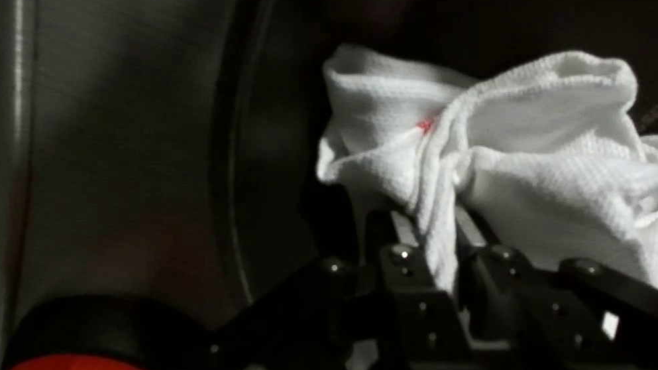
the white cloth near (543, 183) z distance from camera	14.5 cm
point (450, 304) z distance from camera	10.2 cm
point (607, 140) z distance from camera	15.1 cm
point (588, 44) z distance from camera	15.4 cm
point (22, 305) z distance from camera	24.1 cm
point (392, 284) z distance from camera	11.1 cm
